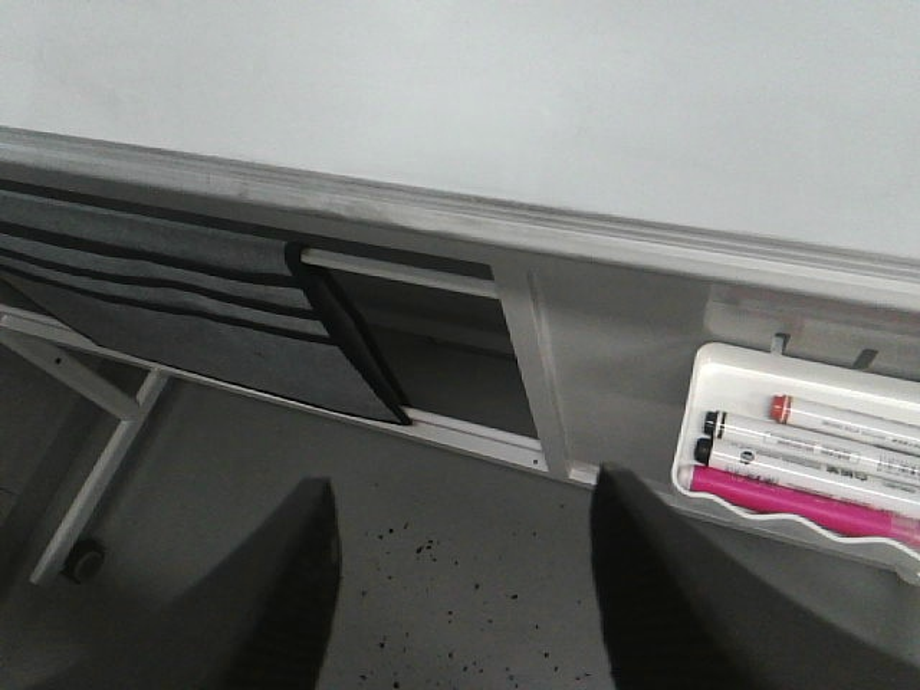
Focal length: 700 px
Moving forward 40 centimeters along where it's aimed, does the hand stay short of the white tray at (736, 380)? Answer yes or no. No
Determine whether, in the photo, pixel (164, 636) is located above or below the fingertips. Below
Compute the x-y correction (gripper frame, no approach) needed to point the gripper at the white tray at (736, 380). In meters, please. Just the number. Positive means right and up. (0.148, -0.088)
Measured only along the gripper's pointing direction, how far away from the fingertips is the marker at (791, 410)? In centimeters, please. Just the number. 22.8
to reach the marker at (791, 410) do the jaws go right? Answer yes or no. Yes
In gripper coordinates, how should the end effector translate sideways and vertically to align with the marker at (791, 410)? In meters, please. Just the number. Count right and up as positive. (0.171, -0.097)
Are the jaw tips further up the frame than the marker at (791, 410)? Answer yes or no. No
